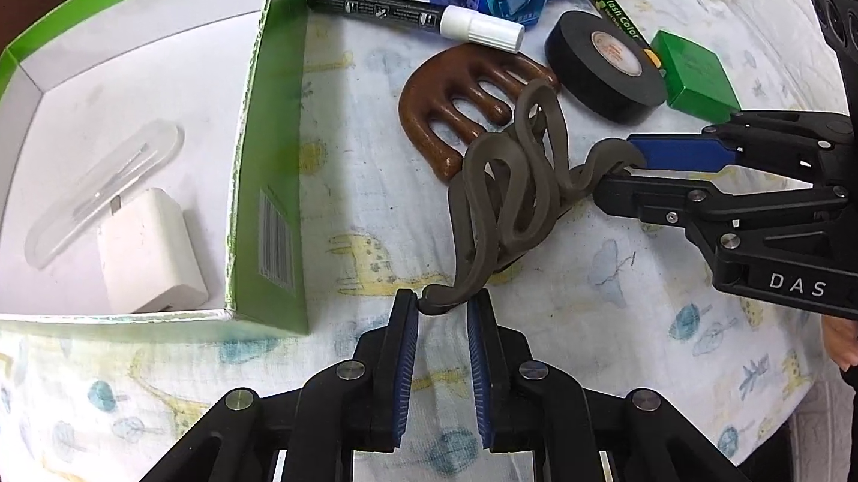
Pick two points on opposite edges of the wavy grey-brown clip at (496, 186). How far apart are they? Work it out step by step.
Real size ~ 4.1 cm
Endpoints: (467, 149), (539, 243)
Size in pixels = sqrt((539 - 467)**2 + (243 - 149)**2) = 118 px
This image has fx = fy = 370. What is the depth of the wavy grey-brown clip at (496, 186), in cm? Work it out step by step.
Depth = focal length * real size / size in pixels = 370 * 4.1 / 118 = 12.9 cm
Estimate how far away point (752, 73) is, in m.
0.244
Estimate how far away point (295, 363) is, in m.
0.123
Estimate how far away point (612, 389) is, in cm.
13.1
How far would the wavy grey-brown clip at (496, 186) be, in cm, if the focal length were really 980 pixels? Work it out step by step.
Depth = focal length * real size / size in pixels = 980 * 4.1 / 118 = 34.1 cm
